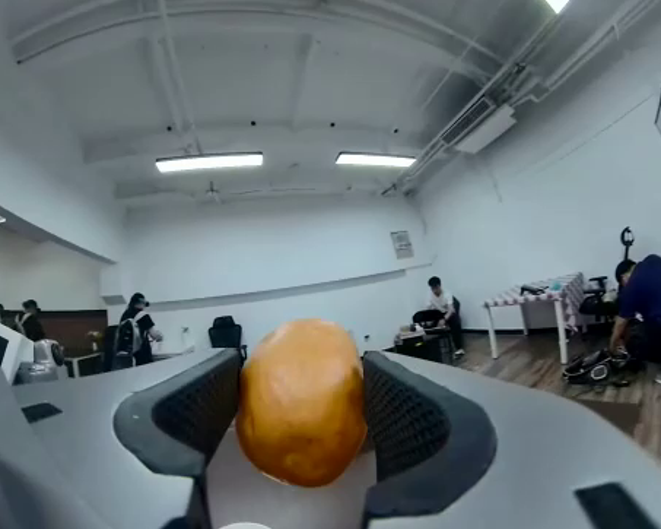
How far away from the viewer does the spot at pixel (420, 320) sit?
A. 4.9ft
B. 10.2ft
Answer:
B
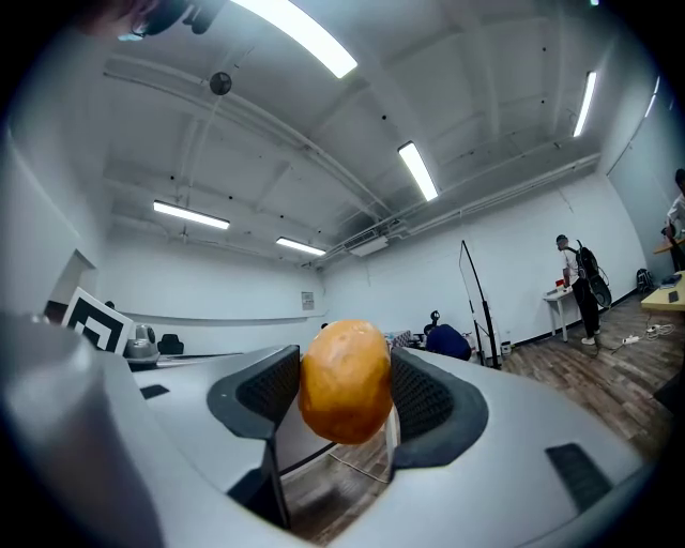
How far away from the viewer does the spot at pixel (390, 276) sit?
A. 13.4ft
B. 26.7ft
Answer:
A
